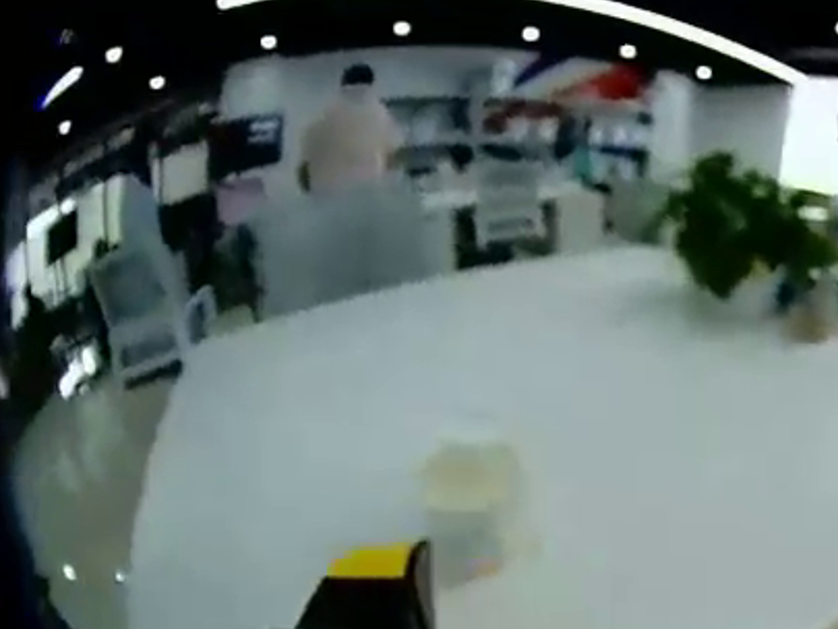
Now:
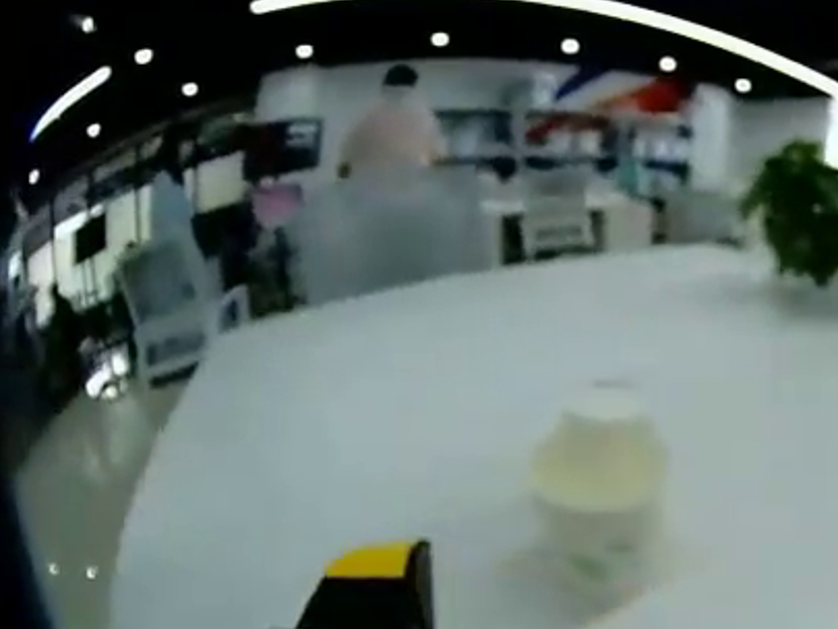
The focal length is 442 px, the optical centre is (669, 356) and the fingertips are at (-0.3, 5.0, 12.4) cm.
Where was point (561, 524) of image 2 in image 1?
[450, 528]
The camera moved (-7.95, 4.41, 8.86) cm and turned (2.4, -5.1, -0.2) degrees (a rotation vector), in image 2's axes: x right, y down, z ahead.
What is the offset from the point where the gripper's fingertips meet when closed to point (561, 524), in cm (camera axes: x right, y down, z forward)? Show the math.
In image 1: (450, 528)
Lens distortion: too large to triangulate
Depth ~ 19.2 cm
Right of the camera ~ -5.0 cm
Down from the camera ~ 7.9 cm
Offset = (right, down, depth) - fingertips = (-5.0, 7.9, 19.2) - (-0.3, 5.0, 12.4) = (-4.7, 2.9, 6.8) cm
Would closing now pinch that exact spot? no
